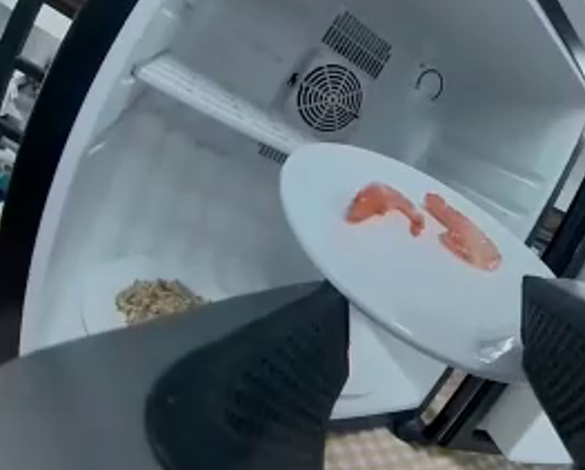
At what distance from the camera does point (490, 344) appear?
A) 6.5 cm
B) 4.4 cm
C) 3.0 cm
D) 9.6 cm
D) 9.6 cm
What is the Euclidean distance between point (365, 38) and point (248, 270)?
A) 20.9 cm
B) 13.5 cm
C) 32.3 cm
C) 32.3 cm
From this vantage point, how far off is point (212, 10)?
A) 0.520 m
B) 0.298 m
B) 0.298 m
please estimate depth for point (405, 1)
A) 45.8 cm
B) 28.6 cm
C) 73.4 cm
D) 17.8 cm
B) 28.6 cm
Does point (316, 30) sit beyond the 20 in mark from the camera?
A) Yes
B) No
B) No
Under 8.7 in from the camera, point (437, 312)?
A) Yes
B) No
A) Yes
